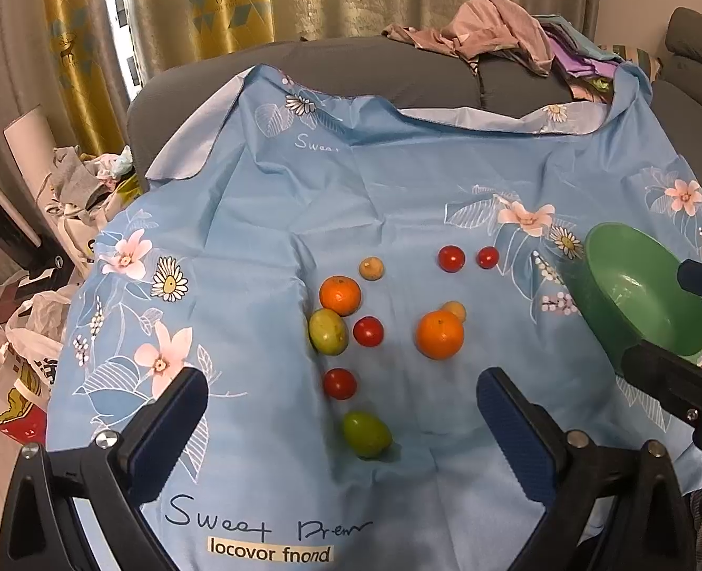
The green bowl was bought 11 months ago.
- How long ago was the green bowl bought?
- The green bowl was bought 11 months ago.
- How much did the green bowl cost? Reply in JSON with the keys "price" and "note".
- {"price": null, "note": "The photo doesn't show what the bowl cost."}
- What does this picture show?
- A robot's view of small fruits and a green bowl on a flowery blue cloth draped over a sofa, with gripper jaws in the foreground.
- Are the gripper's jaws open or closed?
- Wide open
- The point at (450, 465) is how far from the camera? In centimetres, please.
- 20.1cm
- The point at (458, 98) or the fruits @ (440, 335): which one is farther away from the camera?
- the point at (458, 98)
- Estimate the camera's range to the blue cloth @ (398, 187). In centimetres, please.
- 46.6cm
